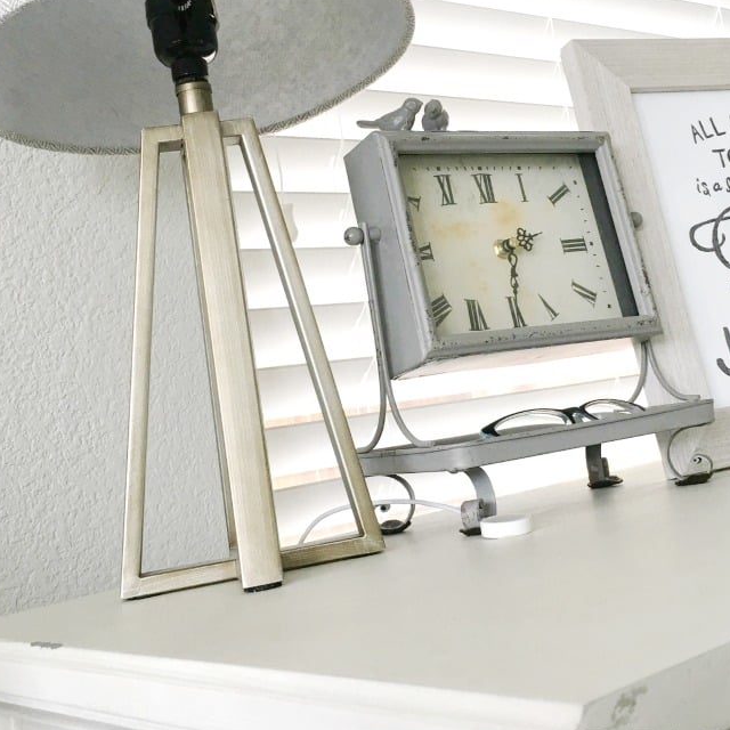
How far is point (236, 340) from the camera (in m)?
0.59
